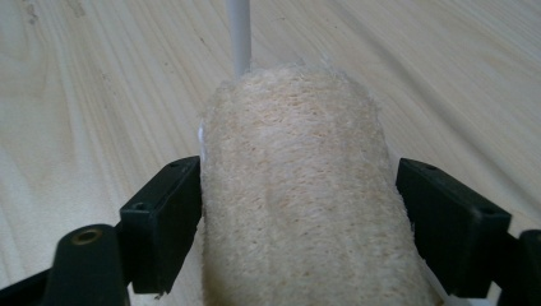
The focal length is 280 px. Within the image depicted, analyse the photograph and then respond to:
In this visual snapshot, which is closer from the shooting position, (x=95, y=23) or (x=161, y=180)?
(x=161, y=180)

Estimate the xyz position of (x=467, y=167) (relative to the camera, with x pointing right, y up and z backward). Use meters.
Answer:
(0.104, -0.008, -0.144)

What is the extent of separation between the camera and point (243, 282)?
0.209 ft

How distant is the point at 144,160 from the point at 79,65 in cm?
7.5

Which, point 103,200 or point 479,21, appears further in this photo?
point 479,21

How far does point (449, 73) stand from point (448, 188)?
13.1 cm

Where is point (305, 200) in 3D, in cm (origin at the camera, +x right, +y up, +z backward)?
(0.8, -1.1, -6.6)

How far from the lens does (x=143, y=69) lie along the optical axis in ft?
0.519

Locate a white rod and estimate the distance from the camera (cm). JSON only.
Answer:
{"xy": [239, 35], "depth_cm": 10.0}

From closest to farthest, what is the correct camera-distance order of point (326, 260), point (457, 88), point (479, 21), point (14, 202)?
point (326, 260) < point (14, 202) < point (457, 88) < point (479, 21)

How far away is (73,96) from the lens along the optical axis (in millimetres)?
149

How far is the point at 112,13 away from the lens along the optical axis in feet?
0.577

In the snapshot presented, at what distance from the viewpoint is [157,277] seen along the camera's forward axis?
67mm

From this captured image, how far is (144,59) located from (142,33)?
0.021 m

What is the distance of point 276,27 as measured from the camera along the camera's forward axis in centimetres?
18.0

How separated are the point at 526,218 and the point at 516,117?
0.200 feet

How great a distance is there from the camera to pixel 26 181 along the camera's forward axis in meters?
0.128

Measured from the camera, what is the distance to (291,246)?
0.207ft
